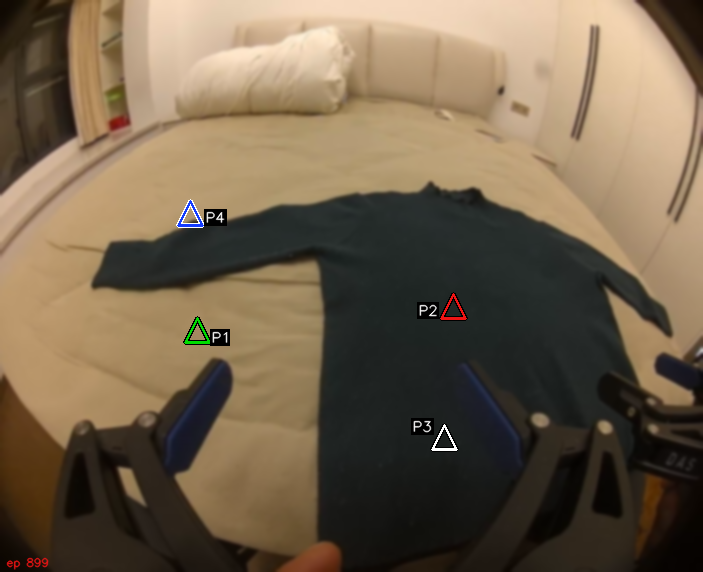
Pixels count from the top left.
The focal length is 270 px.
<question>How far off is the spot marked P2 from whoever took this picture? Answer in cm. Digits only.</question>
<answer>28.0</answer>
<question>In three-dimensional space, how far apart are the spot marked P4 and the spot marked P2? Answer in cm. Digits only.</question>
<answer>44.4</answer>
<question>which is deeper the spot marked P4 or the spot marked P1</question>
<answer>spot marked P4</answer>
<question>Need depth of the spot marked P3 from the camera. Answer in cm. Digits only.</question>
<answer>19.3</answer>
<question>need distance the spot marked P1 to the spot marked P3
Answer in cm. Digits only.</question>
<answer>26.0</answer>
